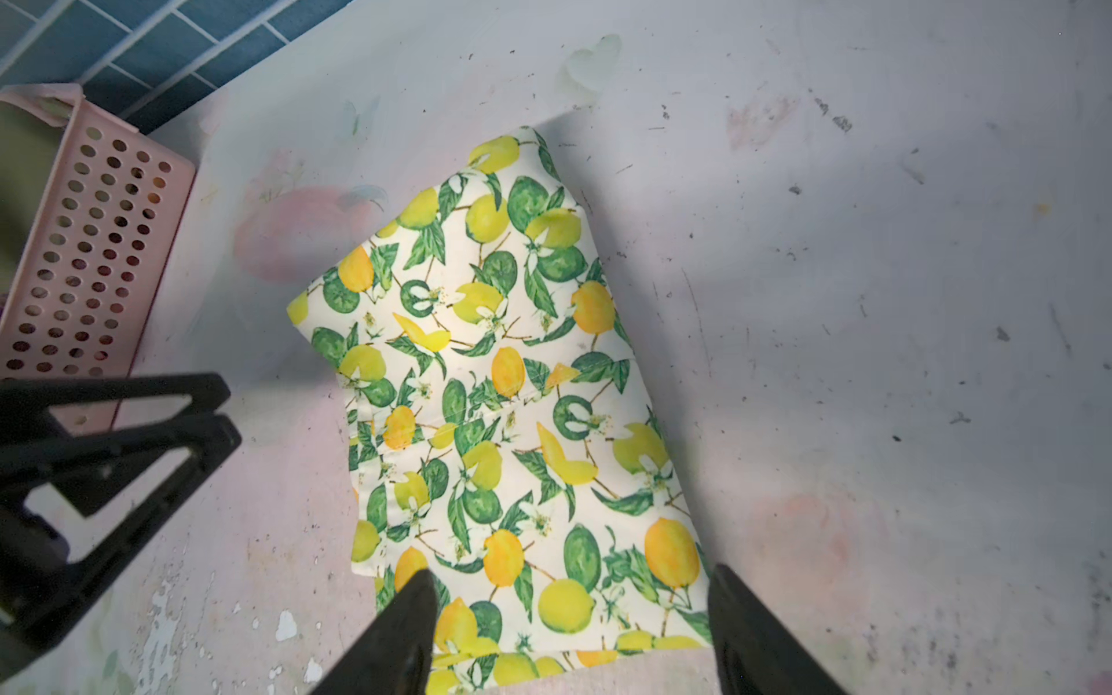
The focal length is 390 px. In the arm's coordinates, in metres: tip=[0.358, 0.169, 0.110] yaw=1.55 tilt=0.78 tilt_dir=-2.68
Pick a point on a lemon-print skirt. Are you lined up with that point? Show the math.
Lemon-print skirt: pixel (515, 481)
Going straight down, the gripper lands at: (623, 539)
Error right in the picture ~ -0.048 m
Error up in the picture ~ 0.018 m
Picture right, in the arm's axes = (cos(yaw), sin(yaw)) = (cos(1.55), sin(1.55)) = (0.021, 1.000)
Picture up, in the arm's axes = (-sin(yaw), cos(yaw)) = (-1.000, 0.021)
Move = error right * picture right + error up * picture up = -0.048 * (0.021, 1.000) + 0.018 * (-1.000, 0.021) = (-0.019, -0.048) m
New position = tip + move = (0.358, 0.169) + (-0.019, -0.048) = (0.339, 0.121) m
Distance to move = sqrt((-0.019)**2 + (-0.048)**2) = 0.052 m
Lined up (within 0.02 m)? 0.052 >= 0.02, so no
